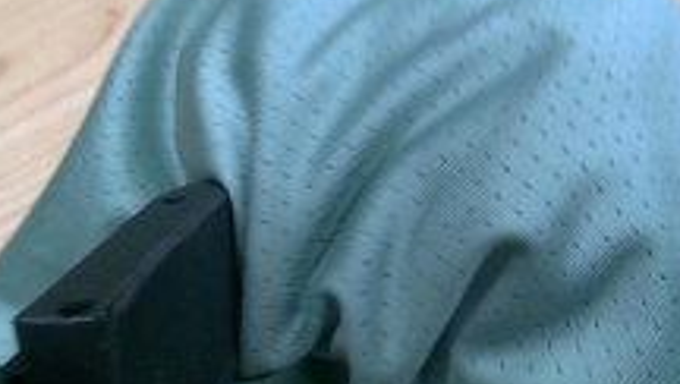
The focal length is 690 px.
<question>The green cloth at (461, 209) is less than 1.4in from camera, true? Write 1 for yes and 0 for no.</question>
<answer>0</answer>
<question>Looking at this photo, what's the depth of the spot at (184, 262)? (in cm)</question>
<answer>Estimated at 7.9cm.</answer>
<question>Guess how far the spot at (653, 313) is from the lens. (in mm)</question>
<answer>The depth is 75mm.</answer>
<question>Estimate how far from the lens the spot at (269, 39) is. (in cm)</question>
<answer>9.2cm or so.</answer>
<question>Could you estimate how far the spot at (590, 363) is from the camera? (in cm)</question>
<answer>7.6cm.</answer>
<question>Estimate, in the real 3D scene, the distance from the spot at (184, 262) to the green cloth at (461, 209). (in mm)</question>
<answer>Just about 31mm.</answer>
